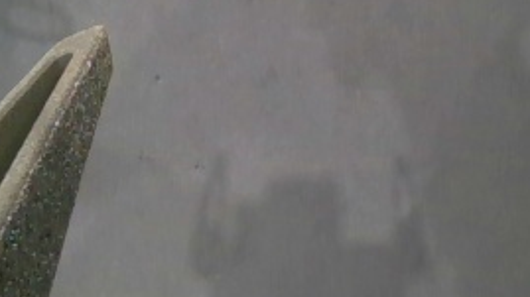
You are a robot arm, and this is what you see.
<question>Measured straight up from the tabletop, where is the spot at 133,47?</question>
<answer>around 0 mm</answer>
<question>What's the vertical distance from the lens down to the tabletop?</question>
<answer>around 371 mm</answer>
